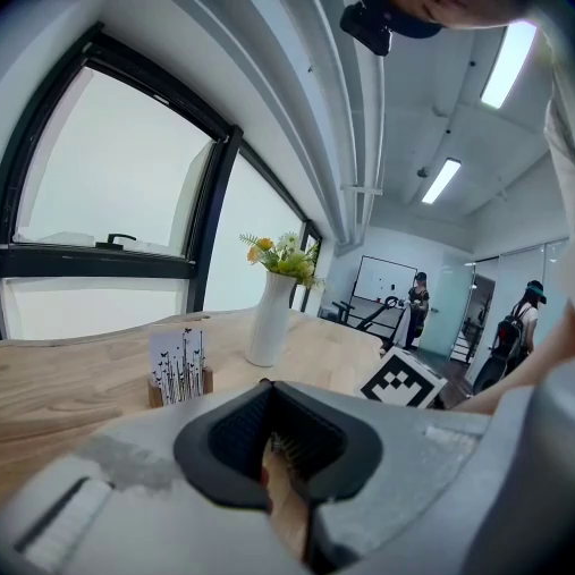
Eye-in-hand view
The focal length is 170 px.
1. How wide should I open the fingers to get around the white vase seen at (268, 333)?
7.9 centimetres
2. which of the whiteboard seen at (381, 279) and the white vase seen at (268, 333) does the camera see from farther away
the whiteboard
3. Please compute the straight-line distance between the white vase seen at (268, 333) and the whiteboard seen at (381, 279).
327.6 centimetres
